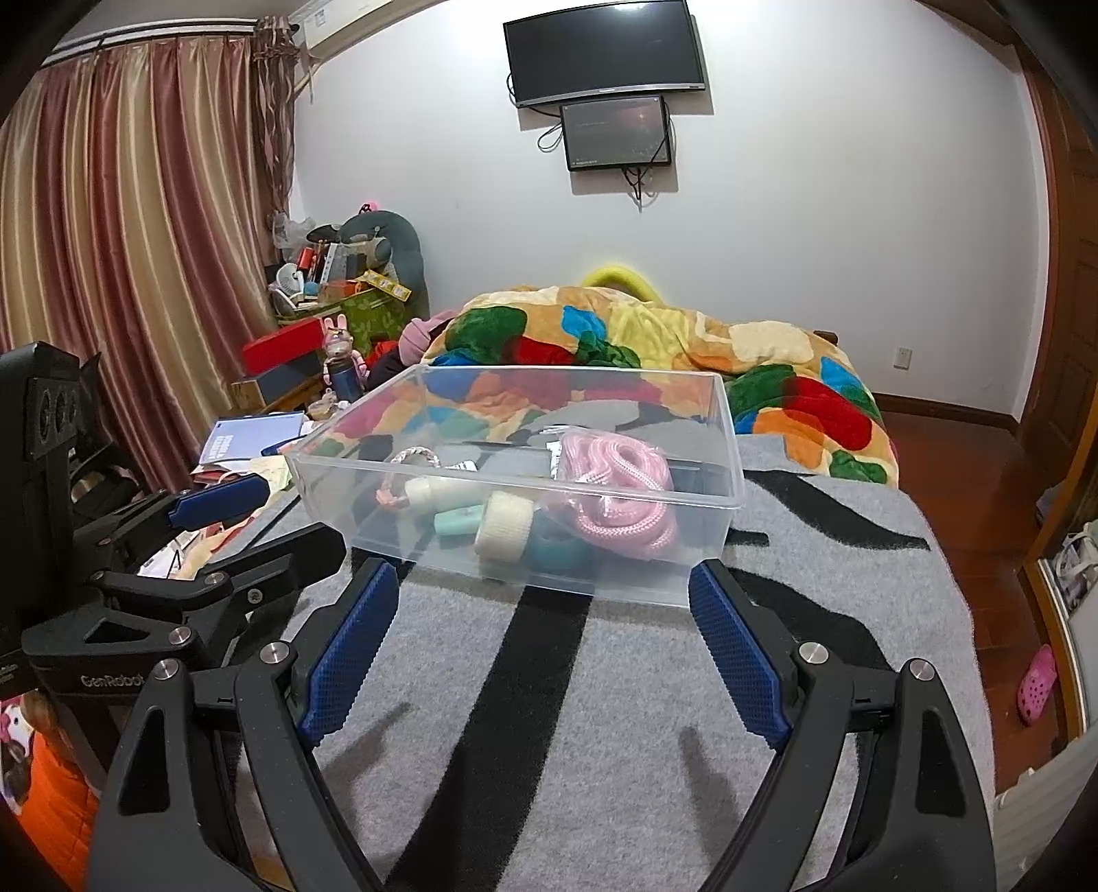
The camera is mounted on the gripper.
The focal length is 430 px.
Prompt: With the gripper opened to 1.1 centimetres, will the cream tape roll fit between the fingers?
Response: no

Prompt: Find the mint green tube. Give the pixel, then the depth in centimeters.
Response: <457, 520>, 21.3 centimetres

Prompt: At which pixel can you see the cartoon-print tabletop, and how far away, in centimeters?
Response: no cartoon-print tabletop visible

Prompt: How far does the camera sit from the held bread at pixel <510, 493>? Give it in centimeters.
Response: not in frame

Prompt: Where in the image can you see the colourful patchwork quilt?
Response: <652, 357>

